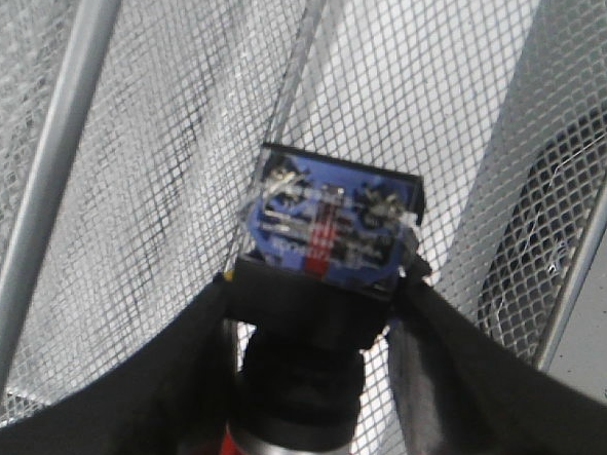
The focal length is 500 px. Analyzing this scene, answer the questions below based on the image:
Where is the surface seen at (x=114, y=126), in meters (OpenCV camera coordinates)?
(-0.092, -0.049, 0.247)

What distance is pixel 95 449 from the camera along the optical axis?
0.06 meters

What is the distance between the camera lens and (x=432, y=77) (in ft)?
0.76

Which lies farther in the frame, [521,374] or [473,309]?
[473,309]

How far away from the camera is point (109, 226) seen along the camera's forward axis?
25.6cm

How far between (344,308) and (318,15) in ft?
0.57

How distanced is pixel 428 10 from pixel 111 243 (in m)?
0.19

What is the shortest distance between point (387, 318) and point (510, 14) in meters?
0.18

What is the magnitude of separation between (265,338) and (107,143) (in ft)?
0.57

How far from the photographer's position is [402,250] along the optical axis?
103 mm

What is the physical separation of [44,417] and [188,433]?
2.6 cm

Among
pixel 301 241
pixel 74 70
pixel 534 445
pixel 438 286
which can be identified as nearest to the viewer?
pixel 534 445

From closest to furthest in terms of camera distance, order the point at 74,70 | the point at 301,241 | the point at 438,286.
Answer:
the point at 301,241 < the point at 74,70 < the point at 438,286

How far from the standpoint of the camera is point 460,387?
0.07 m

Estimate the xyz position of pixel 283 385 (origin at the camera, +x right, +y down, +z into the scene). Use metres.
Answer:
(-0.004, 0.032, 0.105)

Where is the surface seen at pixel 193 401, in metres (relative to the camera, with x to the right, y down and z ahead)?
(-0.018, 0.029, 0.088)

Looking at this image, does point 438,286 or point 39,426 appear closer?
point 39,426

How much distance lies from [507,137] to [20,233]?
22.6cm

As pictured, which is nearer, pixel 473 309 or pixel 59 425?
pixel 59 425

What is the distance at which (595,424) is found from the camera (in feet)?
0.20

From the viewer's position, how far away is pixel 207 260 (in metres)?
0.26

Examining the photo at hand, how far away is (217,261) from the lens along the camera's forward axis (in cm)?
25.9

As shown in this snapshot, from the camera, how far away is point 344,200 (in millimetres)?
104
